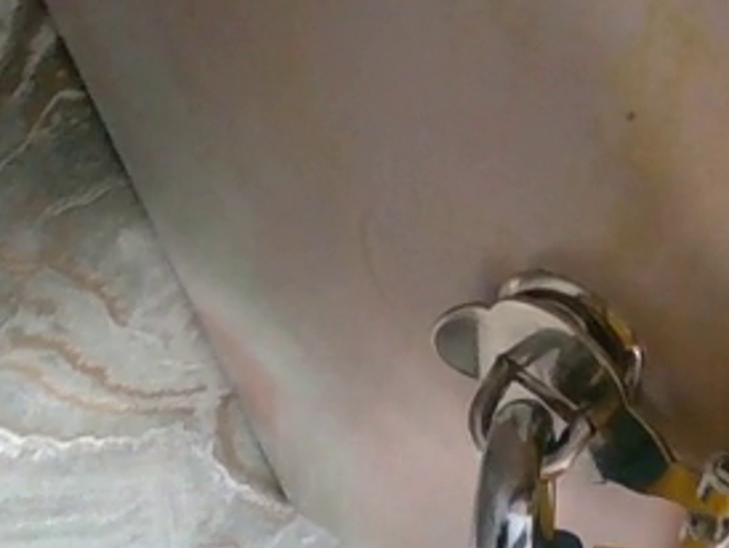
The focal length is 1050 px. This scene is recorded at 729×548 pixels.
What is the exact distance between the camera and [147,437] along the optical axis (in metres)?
0.148

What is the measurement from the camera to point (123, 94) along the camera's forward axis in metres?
0.105

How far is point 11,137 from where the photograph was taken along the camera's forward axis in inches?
4.01

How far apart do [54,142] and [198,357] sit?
0.051m

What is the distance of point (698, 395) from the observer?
0.278 ft

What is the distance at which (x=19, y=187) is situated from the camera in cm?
10.6

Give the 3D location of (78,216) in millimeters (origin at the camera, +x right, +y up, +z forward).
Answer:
(-30, 6, 115)

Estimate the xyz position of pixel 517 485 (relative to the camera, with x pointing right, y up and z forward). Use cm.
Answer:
(1.2, -1.6, 7.8)

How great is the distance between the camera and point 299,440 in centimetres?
16.3

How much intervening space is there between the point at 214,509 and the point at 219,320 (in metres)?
0.049

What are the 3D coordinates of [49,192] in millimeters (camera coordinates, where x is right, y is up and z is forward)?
(-32, 8, 110)

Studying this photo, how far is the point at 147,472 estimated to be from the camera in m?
0.153

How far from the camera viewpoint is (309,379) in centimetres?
13.8

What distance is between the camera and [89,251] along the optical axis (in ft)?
0.391

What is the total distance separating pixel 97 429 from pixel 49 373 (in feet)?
0.053
